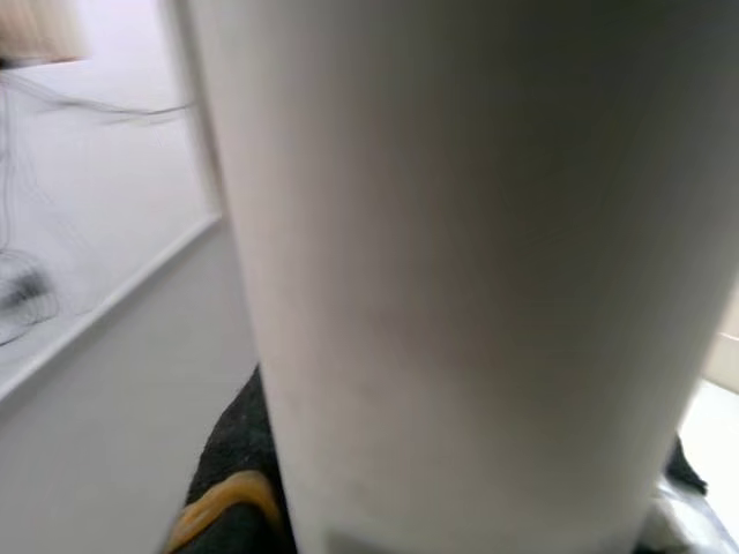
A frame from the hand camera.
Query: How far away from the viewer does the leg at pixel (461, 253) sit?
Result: 47 mm
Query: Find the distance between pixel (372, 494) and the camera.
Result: 61 mm
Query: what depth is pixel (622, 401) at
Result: 52 mm
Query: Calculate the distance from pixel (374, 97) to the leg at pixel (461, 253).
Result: 17 mm
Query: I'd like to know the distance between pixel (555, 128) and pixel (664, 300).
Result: 23 mm
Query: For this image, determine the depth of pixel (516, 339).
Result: 49 mm
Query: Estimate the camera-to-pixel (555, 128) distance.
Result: 42 mm
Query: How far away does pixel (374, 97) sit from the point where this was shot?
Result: 44 mm
